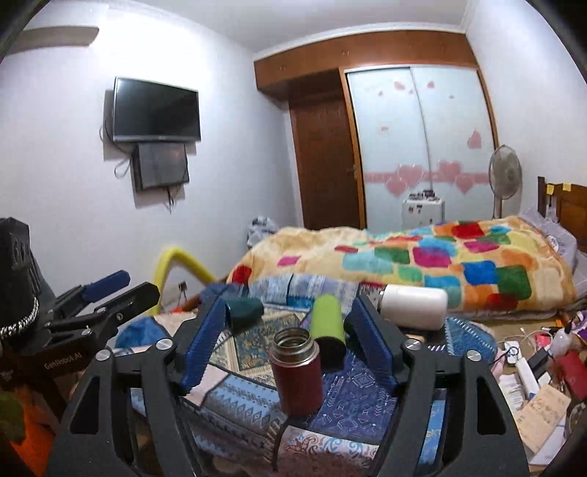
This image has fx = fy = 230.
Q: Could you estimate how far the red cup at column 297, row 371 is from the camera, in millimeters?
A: 218 mm
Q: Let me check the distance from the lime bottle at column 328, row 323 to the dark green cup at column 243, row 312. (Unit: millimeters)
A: 196 mm
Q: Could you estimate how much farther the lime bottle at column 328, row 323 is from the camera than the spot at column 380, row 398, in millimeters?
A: 119 mm
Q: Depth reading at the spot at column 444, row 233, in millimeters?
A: 926 mm
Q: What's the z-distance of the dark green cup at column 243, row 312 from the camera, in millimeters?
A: 472 mm
